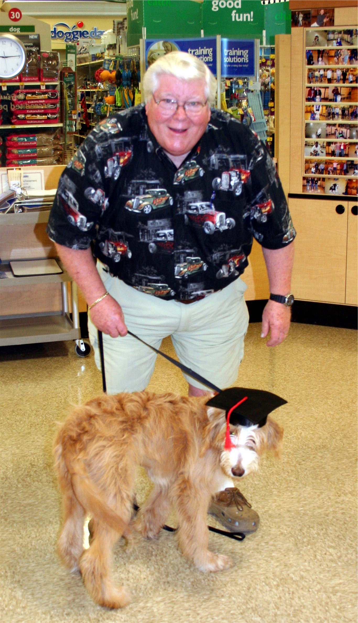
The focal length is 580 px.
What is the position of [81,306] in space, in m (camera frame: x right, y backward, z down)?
(-0.68, -4.04, -0.04)

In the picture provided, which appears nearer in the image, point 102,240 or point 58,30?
point 102,240

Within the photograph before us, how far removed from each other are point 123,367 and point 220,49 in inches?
121

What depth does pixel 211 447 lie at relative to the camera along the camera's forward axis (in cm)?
172

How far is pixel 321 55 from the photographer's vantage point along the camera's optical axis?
3744mm

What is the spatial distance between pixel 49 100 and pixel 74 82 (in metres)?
0.32

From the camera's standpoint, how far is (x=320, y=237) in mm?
3996

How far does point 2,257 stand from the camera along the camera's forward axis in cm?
385

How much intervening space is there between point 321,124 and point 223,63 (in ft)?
2.99

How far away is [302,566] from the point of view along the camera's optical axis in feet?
6.24

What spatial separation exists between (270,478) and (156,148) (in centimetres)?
145

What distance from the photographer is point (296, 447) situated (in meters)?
2.65

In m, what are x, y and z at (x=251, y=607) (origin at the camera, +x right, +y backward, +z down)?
(0.22, -1.74, 0.89)

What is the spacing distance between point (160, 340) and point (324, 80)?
260 centimetres

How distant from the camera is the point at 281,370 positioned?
11.5 ft

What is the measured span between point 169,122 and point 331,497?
1555mm

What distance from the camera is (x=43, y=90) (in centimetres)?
454

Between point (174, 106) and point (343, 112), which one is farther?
point (343, 112)

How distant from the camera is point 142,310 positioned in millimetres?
1881

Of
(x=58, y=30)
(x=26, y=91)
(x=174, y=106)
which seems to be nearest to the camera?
(x=174, y=106)

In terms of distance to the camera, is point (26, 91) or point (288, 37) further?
point (26, 91)

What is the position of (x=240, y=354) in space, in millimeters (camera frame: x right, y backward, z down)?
(221, -2102, 157)

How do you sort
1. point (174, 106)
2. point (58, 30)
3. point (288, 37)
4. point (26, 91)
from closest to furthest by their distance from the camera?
1. point (174, 106)
2. point (288, 37)
3. point (26, 91)
4. point (58, 30)
